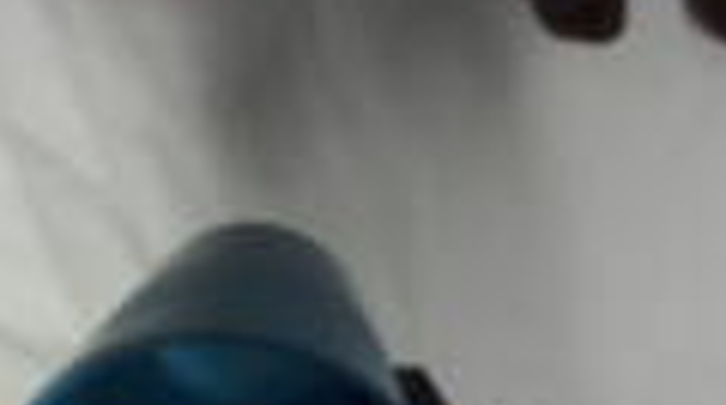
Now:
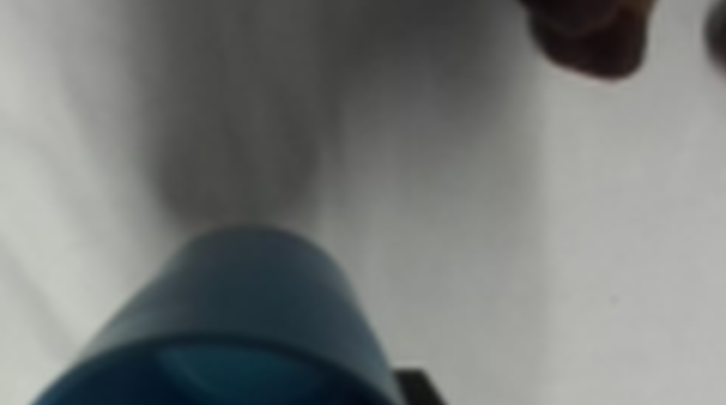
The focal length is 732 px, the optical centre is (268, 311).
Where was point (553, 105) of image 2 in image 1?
[556, 71]
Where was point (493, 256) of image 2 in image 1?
[518, 204]
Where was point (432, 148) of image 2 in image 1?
[457, 115]
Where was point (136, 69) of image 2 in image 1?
[214, 72]
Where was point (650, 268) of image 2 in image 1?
[658, 205]
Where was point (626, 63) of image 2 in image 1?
[610, 28]
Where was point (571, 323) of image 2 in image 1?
[593, 258]
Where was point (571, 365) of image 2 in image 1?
[598, 297]
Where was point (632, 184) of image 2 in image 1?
[633, 132]
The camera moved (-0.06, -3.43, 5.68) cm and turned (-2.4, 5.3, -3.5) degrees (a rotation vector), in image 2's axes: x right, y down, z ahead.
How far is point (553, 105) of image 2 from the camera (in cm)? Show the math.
In image 1: (556, 71)
Lens distortion: small
Without the rotation = (556, 71) rotated by (2.4, -5.3, 3.5) degrees = (498, 61)
Shift in x = 498 − 553 = -55 px
Pixels from centre = 498 − 268 = 230 px
Depth = (focal length × move right − pixels from centre × move ahead) / shift = (732 × (-0.06) − 230 × 5.68) / (-55) = (-43.92 − 1306.4) / (-55) = -1350.32 / (-55) = 24.6 cm
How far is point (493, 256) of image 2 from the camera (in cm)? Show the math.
In image 1: (518, 204)
Lens distortion: small
Without the rotation = (518, 204) rotated by (2.4, -5.3, 3.5) degrees = (453, 189)
Shift in y = 189 − 256 = -67 px
Pixels from centre = 189 − 311 = -122 px
Depth = (focal length × move down − pixels from centre × move ahead) / shift = (732 × (-3.43) − (-122) × 5.68) / (-67) = (-2510.76 − (-692.96)) / (-67) = -1817.8 / (-67) = 27.1 cm
